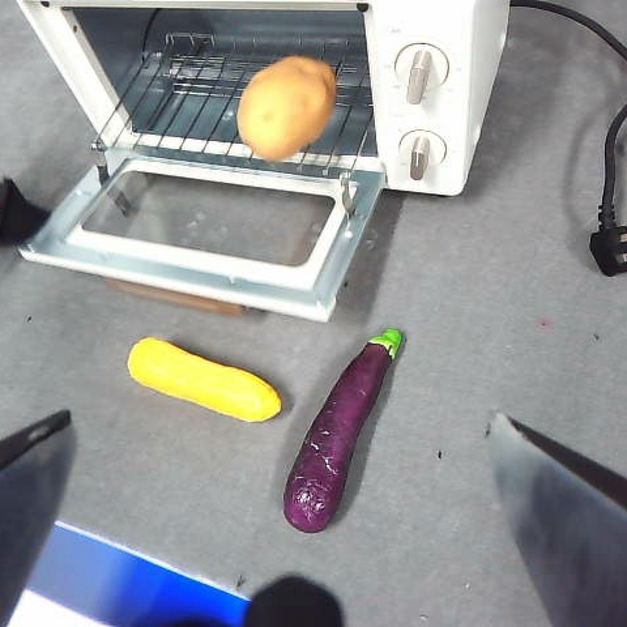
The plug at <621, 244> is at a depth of 44.0 cm.
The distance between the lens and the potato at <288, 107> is 44.1 cm.
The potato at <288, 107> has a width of 9.1 cm.
